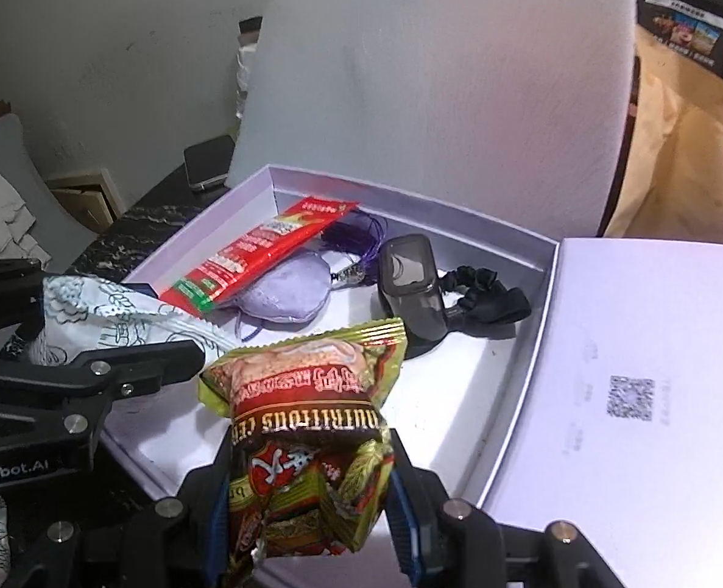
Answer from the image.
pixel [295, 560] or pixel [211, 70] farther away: pixel [211, 70]
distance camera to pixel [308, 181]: 27.5 cm
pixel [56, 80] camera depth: 55.5 cm
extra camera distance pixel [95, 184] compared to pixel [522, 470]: 66.5 cm
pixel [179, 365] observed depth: 13.3 cm
